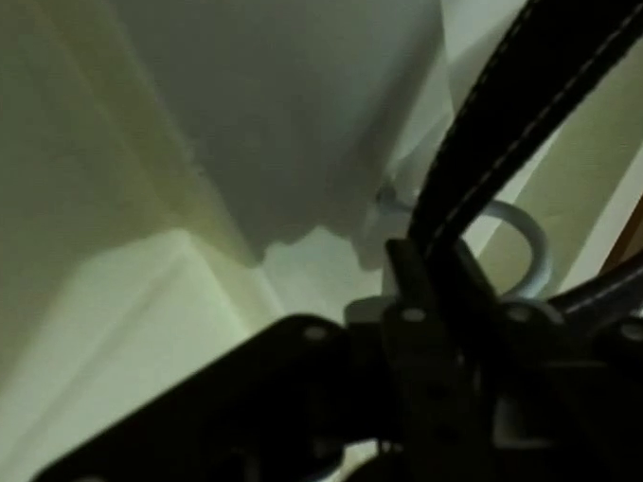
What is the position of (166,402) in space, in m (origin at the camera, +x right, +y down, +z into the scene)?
(-0.023, 0.023, 0.101)

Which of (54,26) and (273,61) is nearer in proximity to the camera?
(54,26)

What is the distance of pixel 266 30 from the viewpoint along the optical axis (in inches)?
5.35

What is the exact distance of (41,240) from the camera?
5.43 inches

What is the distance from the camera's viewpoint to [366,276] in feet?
0.706

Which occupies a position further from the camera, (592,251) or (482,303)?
(592,251)

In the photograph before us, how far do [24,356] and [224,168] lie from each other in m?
0.059

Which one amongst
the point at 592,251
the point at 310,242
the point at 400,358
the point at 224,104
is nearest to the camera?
the point at 400,358

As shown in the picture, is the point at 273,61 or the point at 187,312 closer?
the point at 273,61

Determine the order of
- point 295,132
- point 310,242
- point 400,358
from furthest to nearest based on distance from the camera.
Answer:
point 310,242 > point 295,132 > point 400,358

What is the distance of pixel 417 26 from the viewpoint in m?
0.182

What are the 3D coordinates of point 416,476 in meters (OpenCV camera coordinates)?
(0.011, 0.027, 0.081)

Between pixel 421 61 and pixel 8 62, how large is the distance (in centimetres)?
11.2

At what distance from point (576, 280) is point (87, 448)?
1.055 feet

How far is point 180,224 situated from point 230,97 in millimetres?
43

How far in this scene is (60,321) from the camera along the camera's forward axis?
15.1 cm

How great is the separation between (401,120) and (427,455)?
125 millimetres

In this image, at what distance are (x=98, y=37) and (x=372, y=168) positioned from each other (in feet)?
0.311

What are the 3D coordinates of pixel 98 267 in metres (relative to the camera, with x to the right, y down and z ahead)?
(-0.050, 0.006, 0.153)

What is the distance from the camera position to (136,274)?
6.45 inches

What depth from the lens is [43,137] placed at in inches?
5.06

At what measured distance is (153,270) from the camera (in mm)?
168

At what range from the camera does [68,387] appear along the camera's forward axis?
0.162 metres
